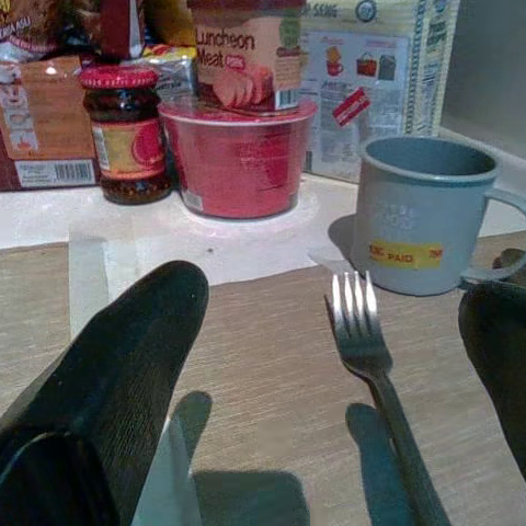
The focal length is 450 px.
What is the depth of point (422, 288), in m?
0.270
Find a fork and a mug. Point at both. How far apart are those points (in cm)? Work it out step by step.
Fork: at (364, 353), depth ≈ 22.6 cm
Mug: at (425, 189), depth ≈ 23.6 cm
Offset in the image plane ≈ 9.1 cm
Depth offset = 23.6 - 22.6 = 1.0 cm
Total distance = √(offset in the image plane² + depth offset²) = √(9.1² + 1.0²) = 9.2 cm
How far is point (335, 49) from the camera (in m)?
0.382
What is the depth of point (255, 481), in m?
0.166
